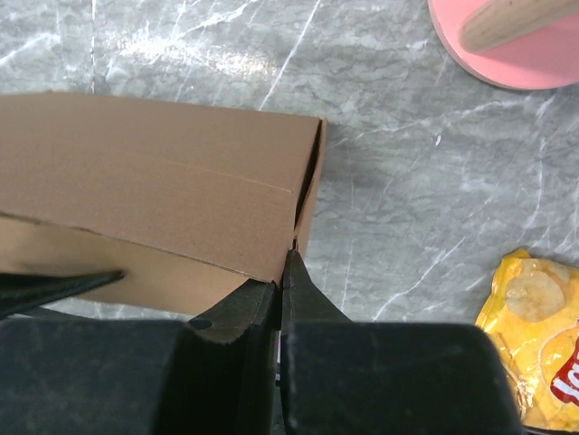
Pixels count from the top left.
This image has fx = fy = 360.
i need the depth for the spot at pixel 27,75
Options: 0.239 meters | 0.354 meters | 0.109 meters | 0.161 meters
0.354 meters

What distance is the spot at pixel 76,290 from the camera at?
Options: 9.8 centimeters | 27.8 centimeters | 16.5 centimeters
16.5 centimeters

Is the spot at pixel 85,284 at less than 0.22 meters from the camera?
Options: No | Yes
Yes

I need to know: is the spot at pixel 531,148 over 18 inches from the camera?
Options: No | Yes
No

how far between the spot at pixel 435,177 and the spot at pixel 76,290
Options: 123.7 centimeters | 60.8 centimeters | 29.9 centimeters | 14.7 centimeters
29.9 centimeters

